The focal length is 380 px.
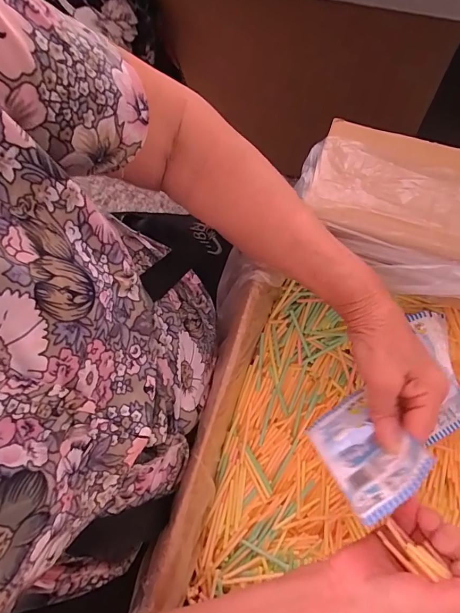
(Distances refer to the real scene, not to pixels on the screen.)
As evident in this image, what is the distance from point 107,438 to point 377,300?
209 mm

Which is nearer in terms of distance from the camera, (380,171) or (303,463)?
(380,171)

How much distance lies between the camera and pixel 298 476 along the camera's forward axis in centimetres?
39.7

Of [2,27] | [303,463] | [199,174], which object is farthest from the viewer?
[303,463]

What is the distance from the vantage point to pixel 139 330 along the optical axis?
26.9 cm

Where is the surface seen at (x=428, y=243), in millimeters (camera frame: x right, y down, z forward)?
(173, -54, 309)

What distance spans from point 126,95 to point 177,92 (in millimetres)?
50

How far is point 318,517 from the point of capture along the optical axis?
377 millimetres

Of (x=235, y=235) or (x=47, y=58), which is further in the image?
(x=235, y=235)

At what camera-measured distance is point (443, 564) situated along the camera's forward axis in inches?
10.20

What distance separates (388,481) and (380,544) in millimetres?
65

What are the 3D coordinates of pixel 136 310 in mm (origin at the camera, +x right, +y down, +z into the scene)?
(-60, 3, 266)

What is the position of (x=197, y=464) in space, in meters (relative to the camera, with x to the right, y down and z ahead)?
(-0.024, 0.130, 0.313)

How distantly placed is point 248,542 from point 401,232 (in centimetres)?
32.9

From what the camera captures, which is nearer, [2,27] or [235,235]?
[2,27]

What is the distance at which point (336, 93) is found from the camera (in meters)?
0.764

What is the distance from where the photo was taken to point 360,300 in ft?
0.920

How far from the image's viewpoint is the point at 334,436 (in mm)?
309

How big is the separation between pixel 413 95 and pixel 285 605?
81.1cm

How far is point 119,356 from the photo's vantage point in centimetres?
26.0

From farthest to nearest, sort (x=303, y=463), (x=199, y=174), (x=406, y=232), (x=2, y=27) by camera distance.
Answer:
(x=303, y=463), (x=406, y=232), (x=199, y=174), (x=2, y=27)

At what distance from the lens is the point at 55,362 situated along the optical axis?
0.725ft

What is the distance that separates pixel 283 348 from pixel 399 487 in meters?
0.195
